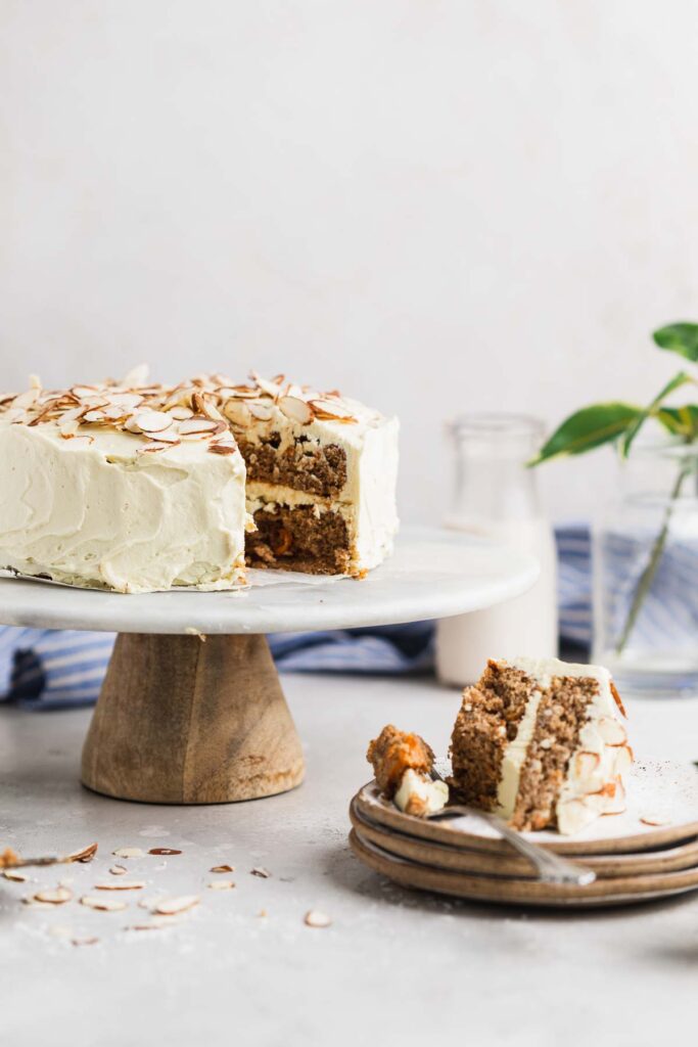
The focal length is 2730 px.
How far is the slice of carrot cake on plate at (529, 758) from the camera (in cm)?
108.6
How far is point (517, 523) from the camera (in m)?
1.442
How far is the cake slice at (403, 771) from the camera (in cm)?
108.7
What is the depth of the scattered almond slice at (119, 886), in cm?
109.3
